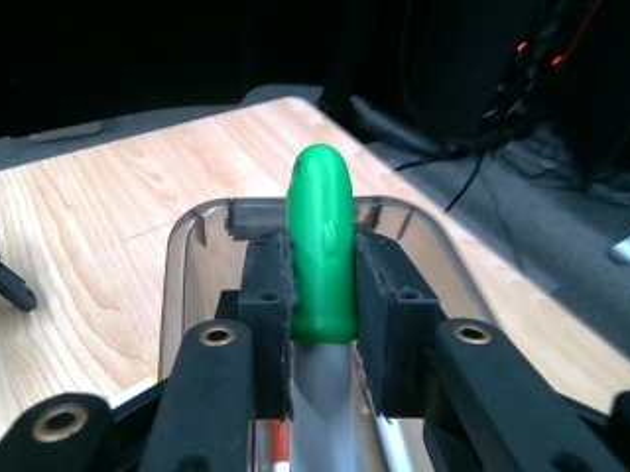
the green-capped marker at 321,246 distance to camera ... 99 millimeters
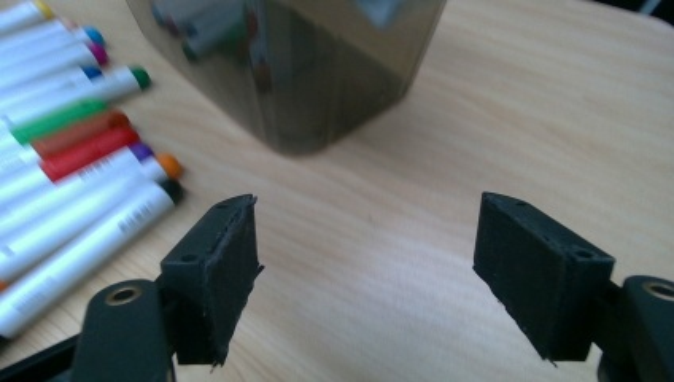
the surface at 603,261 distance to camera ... 65 millimeters
